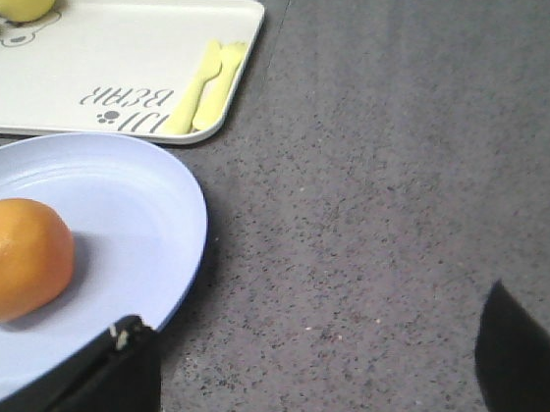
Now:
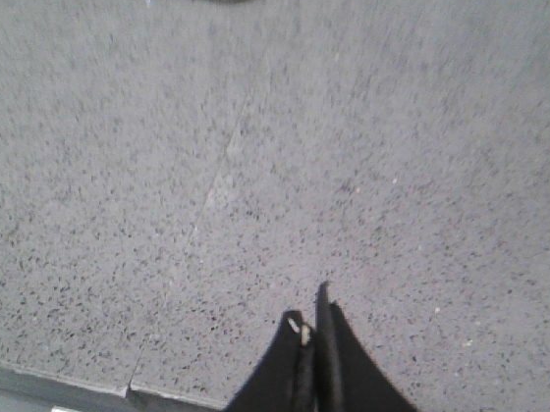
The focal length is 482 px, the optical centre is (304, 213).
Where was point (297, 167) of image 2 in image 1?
[271, 317]
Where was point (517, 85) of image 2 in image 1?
[489, 196]
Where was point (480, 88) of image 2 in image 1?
[453, 204]
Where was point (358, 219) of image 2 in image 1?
[345, 373]
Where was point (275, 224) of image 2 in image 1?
[252, 392]
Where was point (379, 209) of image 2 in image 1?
[366, 357]
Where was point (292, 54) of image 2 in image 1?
[257, 191]
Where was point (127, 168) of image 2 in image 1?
hidden
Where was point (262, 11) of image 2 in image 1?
[224, 150]
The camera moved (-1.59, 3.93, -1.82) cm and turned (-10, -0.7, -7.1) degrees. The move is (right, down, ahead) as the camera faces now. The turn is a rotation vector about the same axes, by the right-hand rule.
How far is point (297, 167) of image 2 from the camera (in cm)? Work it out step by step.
Match in image 1: (271, 317)
Lens distortion: small
Corrected for the turn = (271, 317) rotated by (10, 0.7, 7.1) degrees = (270, 227)
Shift in y = 227 - 167 = 60 px
Pixels from centre = 227 - 213 = 14 px
Depth = (focal length * move down - pixels from centre * move ahead) / shift = (482 * 3.93 - 14 * (-1.82)) / 60 = (1894.26 - (-25.48)) / 60 = 1919.74 / 60 = 32.0 cm
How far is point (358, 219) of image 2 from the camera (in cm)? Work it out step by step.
Match in image 1: (345, 373)
Lens distortion: small
Corrected for the turn = (345, 373) rotated by (10, 0.7, 7.1) degrees = (335, 288)
Shift in y = 288 - 219 = 69 px
Pixels from centre = 288 - 213 = 75 px
Depth = (focal length * move down - pixels from centre * move ahead) / shift = (482 * 3.93 - 75 * (-1.82)) / 69 = (1894.26 - (-136.5)) / 69 = 2030.76 / 69 = 29.4 cm
